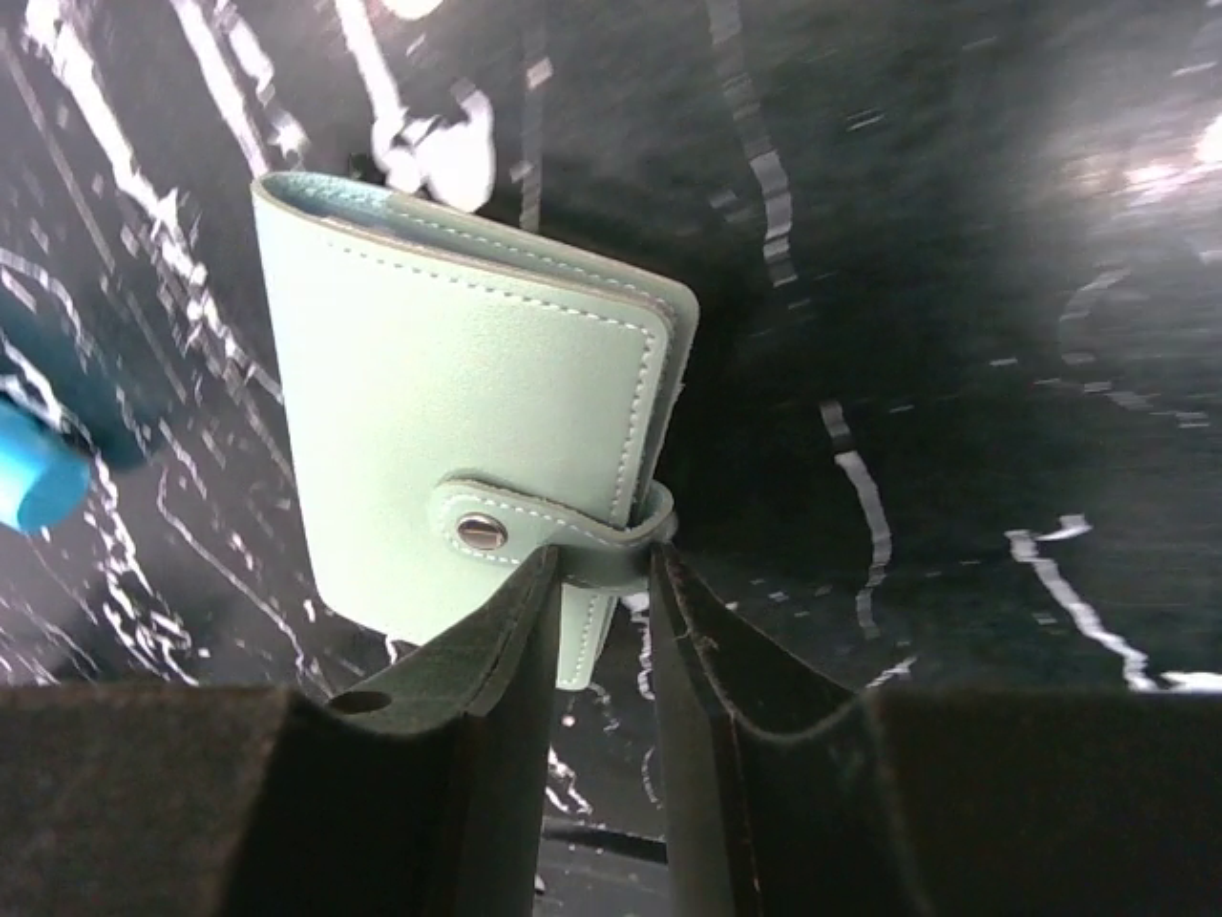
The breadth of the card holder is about 7.6 centimeters.
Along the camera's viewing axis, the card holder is 12.4 centimeters out.
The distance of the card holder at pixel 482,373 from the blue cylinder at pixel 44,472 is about 16.3 centimeters.
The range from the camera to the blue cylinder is 20.9 centimeters.
